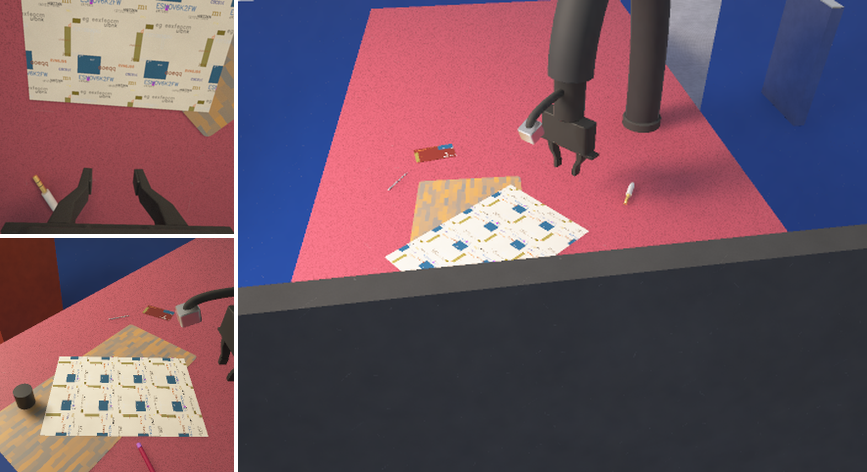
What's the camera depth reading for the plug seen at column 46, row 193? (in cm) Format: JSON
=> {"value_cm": 22.6}
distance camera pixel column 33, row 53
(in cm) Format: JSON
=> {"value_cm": 17.0}
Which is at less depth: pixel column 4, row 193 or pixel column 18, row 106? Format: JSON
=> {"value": "pixel column 18, row 106"}
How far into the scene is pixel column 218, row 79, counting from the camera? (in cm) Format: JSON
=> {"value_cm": 19.5}
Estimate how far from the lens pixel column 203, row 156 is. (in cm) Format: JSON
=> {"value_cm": 23.3}
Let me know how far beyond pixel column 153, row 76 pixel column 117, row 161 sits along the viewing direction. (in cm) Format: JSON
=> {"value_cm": 3.8}
